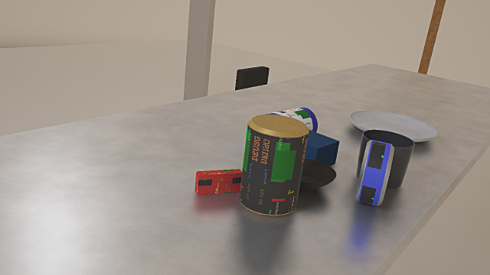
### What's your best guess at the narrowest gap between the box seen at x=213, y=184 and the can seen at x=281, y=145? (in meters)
0.005

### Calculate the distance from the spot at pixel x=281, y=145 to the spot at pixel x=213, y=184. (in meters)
0.118

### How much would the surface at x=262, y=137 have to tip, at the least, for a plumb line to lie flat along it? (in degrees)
0

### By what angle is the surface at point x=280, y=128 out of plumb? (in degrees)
89

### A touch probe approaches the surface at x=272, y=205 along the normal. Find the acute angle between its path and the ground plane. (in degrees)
0

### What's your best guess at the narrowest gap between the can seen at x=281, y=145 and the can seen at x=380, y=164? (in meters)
0.075

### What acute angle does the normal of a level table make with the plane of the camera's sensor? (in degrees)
20

